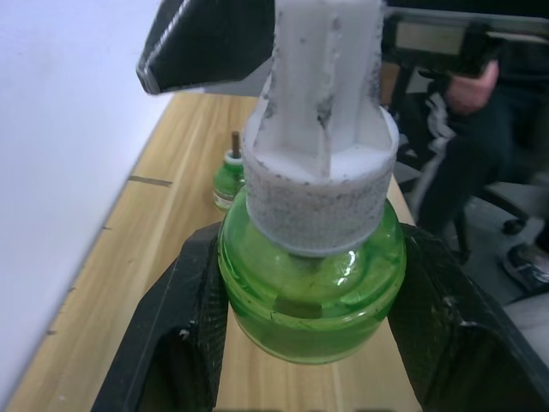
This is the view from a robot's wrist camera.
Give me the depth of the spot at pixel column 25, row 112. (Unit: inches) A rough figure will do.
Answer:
roughly 8 in
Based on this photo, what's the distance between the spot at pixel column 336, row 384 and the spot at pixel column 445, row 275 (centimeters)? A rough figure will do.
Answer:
roughly 19 cm
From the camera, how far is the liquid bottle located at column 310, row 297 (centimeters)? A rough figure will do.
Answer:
roughly 6 cm
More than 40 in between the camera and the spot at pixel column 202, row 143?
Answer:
no
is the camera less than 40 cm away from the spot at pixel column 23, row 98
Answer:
yes
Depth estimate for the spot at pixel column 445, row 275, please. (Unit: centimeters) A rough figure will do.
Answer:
roughly 6 cm
